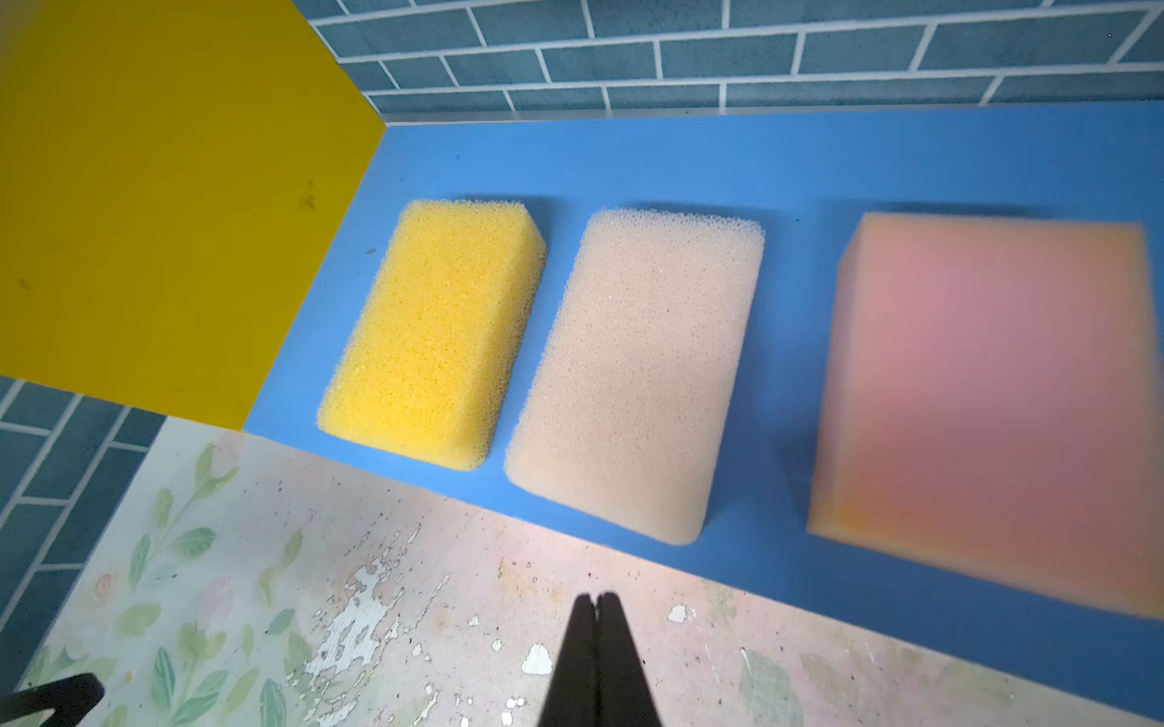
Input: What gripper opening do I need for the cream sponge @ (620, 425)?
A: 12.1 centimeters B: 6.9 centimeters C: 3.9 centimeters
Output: B
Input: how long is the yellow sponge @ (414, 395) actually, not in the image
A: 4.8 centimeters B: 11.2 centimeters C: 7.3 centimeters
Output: B
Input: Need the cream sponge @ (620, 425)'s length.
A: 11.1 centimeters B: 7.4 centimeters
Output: A
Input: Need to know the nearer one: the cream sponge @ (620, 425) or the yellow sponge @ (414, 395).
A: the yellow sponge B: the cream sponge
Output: B
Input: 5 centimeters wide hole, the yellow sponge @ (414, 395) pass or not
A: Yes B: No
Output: B
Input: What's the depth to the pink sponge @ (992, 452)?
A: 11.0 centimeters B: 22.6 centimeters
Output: A
